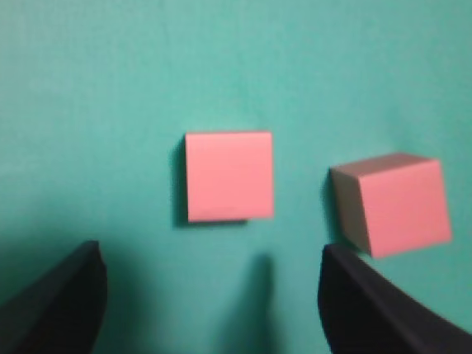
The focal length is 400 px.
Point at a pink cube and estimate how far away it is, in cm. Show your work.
Position in the image: (391, 195)
Edges: (383, 156), (402, 252)
Apparent size = √((402 − 383)² + (252 − 156)²) = 98 px
Physical size ≈ 3.9 cm
Distance = focal length × physical size / apparent size = 400 × 3.9 / 98 = 15.9 cm
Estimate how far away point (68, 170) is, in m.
0.166
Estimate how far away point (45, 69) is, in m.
0.163
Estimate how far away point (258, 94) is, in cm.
16.9
